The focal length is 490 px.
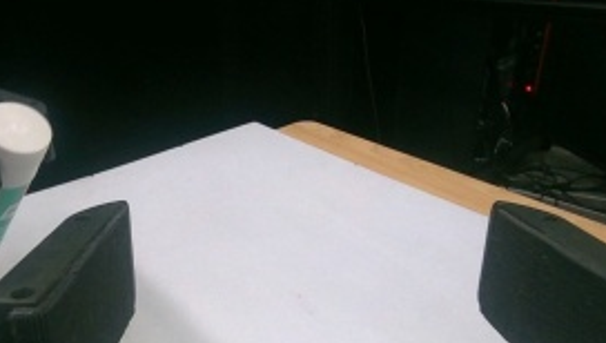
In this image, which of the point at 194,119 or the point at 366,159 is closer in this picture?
the point at 366,159

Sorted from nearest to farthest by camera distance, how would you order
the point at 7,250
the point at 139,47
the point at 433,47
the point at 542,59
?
the point at 7,250 < the point at 139,47 < the point at 433,47 < the point at 542,59

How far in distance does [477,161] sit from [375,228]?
54.55 inches

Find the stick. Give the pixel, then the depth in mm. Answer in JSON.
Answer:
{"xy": [7, 206], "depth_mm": 202}

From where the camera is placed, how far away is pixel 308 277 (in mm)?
389

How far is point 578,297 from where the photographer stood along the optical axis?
2.84 inches

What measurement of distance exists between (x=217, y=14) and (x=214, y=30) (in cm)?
3.7

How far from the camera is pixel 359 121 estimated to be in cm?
151.6

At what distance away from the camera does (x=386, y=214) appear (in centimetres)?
47.2

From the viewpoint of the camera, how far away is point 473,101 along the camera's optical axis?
152.4 centimetres

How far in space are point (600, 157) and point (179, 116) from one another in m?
1.46

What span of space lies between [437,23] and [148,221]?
1124 millimetres

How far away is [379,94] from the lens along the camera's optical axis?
1.45 m

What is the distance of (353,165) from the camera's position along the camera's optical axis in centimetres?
56.1

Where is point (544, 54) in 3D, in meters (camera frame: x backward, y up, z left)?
(-1.870, 0.422, -0.868)

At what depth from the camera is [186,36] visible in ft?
3.81

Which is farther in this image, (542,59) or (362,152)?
(542,59)

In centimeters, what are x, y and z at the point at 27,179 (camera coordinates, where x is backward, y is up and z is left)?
(-19.4, -0.3, 11.7)
